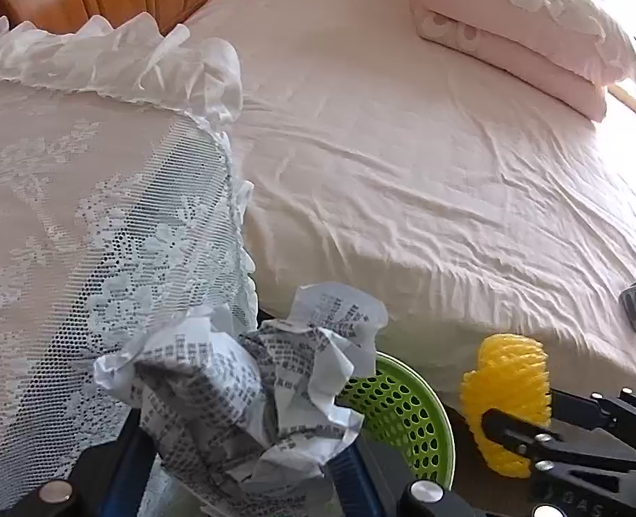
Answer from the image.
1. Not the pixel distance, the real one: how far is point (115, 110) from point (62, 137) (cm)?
4.4 cm
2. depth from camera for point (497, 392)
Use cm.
22.4 cm
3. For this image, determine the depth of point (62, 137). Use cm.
25.6 cm
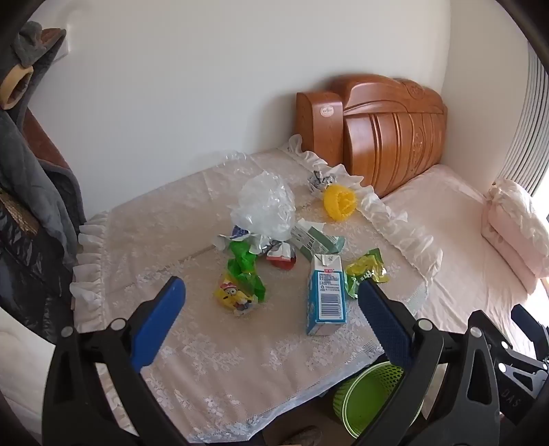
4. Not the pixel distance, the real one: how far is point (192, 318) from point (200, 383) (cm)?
10.6 cm
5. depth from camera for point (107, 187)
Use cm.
46.0 cm
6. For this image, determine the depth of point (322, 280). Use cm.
27.0 cm
